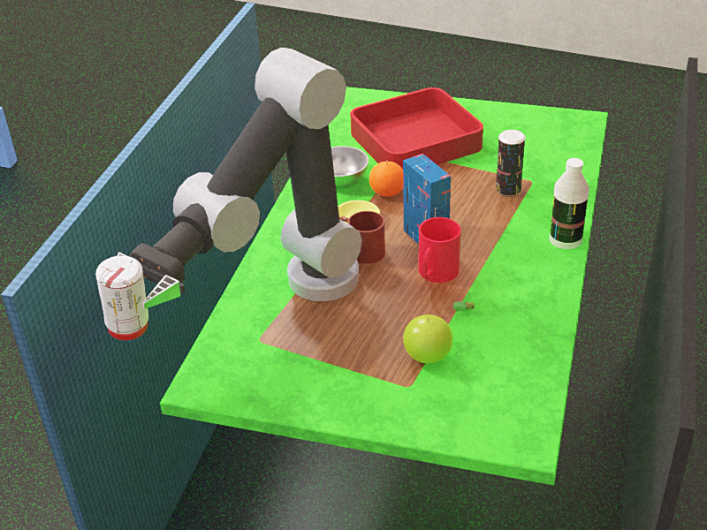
Is it more than 3.7 m from the camera to the mug seen at column 439, row 249? True or false?
=> false
Need depth of the box seen at column 423, row 193 from the camera.
=> ~1.9 m
What depth does the camera see the bin seen at column 416, row 127 at?
=> ~2.3 m
